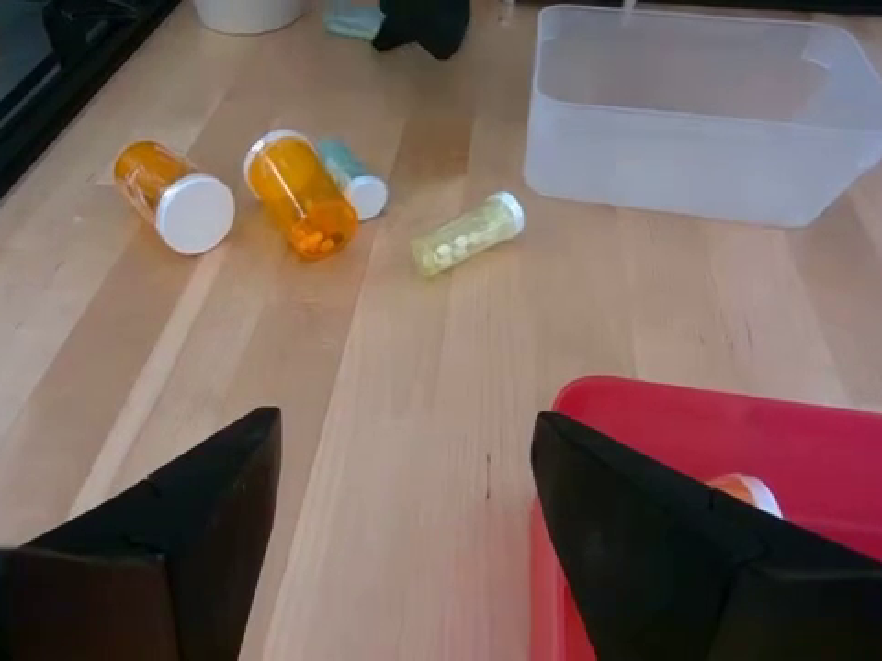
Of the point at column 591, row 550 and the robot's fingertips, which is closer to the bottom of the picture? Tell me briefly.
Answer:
The point at column 591, row 550 is closer to the bottom edge than the robot's fingertips.
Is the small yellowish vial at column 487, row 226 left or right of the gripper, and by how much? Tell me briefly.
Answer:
Maybe 62 millimetres right.
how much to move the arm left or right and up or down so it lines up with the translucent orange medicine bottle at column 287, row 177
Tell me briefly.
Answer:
50 millimetres left and 26 millimetres up, roughly.
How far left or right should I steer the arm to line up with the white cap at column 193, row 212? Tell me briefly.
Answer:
Maybe 100 millimetres left.
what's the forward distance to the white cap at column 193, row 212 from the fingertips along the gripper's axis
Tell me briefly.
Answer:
Approx. 232 millimetres.
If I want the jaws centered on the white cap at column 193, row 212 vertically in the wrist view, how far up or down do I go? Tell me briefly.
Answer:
Approximately 9 millimetres up.
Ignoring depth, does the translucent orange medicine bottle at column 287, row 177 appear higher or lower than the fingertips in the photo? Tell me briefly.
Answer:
In the photo, the translucent orange medicine bottle at column 287, row 177 appears higher than the fingertips.
